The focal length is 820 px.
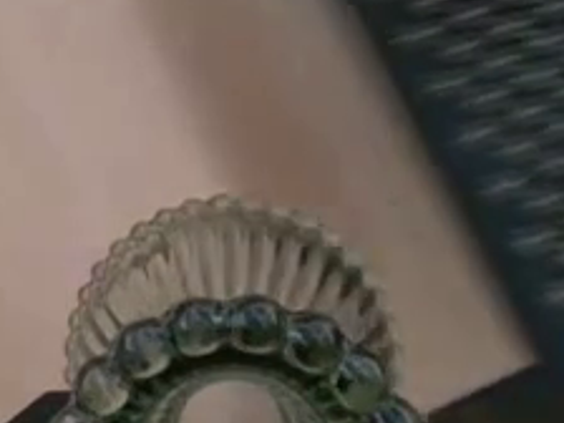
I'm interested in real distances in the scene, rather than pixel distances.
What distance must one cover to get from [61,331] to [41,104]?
103 millimetres

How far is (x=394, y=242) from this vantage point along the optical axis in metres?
0.371

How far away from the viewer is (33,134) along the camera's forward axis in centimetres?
35.4

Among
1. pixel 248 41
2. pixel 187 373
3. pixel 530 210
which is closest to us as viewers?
pixel 187 373

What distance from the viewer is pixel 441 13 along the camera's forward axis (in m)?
0.245

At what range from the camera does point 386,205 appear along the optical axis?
0.375 m

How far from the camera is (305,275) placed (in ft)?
0.322

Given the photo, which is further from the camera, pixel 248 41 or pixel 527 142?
pixel 248 41

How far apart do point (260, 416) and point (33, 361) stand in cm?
26.2

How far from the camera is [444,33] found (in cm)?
24.3

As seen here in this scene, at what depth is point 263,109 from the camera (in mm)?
378

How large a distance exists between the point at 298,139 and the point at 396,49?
5.51 inches

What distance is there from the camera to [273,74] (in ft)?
1.258

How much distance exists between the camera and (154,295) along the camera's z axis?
0.094 m

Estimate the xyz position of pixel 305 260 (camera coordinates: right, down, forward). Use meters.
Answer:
(0.003, 0.006, 0.099)

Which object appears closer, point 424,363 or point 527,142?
point 527,142

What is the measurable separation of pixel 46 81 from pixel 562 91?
0.715 feet

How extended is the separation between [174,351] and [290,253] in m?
0.023

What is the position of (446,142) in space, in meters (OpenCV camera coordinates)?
(0.043, -0.018, 0.234)

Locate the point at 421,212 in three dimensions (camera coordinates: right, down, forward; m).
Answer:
(0.060, 0.001, 0.377)

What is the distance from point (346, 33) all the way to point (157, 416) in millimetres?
330

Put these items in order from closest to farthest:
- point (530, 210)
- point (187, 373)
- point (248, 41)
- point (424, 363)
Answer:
point (187, 373) → point (530, 210) → point (424, 363) → point (248, 41)

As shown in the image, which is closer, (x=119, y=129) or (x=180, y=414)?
(x=180, y=414)
